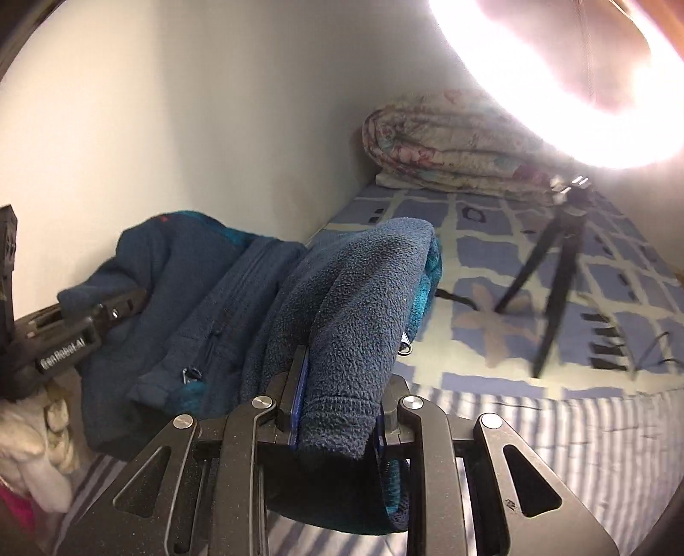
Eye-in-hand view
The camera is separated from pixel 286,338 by 12.5 centimeters.
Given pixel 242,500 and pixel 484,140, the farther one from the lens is pixel 484,140.
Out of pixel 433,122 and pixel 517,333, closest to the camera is pixel 517,333.
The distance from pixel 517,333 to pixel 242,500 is 32.3 centimeters.
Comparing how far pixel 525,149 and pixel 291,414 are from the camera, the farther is pixel 525,149.
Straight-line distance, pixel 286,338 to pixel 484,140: 73.2 centimeters.
